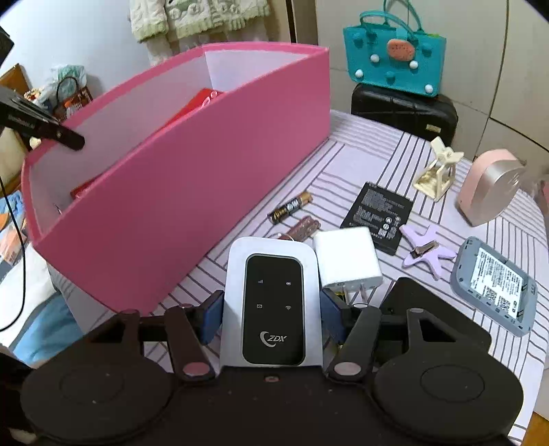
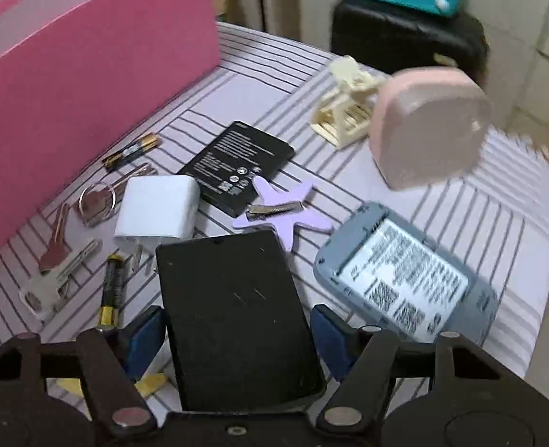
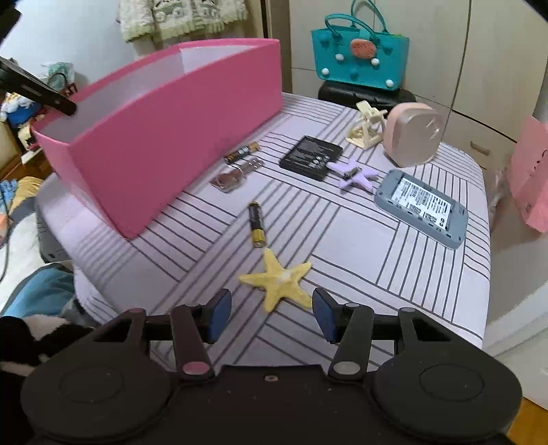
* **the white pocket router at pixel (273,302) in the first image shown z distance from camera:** 12.5 cm
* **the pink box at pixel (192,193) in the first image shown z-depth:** 15.5 cm
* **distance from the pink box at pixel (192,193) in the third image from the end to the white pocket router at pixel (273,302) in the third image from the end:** 8.5 cm
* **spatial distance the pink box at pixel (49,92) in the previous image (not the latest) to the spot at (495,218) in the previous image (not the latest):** 29.2 cm
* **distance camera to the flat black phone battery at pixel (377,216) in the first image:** 20.1 cm
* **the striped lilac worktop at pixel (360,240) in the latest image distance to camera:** 20.2 cm
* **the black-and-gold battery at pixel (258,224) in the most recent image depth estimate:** 20.7 cm
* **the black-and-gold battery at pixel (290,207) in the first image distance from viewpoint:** 21.4 cm
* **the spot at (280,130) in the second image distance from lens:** 24.9 cm
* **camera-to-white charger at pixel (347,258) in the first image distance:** 17.0 cm
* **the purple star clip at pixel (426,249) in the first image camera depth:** 17.3 cm
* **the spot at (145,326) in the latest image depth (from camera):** 7.7 cm
